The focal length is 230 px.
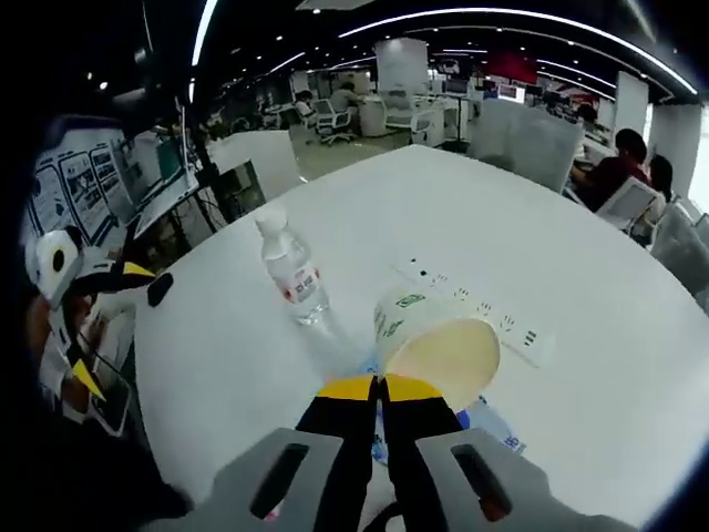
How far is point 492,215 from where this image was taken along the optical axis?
0.502 meters

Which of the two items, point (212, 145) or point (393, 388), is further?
point (212, 145)

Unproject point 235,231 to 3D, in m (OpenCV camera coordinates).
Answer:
(-0.382, -0.109, 0.563)

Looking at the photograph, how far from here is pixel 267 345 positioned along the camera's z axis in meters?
0.319

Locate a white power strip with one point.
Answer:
(475,310)

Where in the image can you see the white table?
(620, 366)

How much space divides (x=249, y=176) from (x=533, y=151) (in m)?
2.076

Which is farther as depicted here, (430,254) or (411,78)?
(411,78)

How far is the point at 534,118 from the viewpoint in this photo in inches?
23.35

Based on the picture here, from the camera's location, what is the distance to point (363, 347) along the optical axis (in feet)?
1.015

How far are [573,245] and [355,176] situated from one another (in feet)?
2.178

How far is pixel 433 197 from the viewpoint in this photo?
0.575 meters

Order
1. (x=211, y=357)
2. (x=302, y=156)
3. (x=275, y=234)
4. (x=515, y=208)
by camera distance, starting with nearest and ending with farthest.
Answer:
(x=275, y=234)
(x=211, y=357)
(x=515, y=208)
(x=302, y=156)

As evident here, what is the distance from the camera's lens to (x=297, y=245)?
10.20 inches

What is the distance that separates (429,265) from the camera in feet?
1.331

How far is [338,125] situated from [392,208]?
12.707 ft

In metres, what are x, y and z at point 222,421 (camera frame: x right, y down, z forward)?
(-0.215, 0.216, 0.228)

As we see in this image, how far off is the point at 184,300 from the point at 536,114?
126.3 centimetres

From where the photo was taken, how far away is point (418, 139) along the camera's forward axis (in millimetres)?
2821
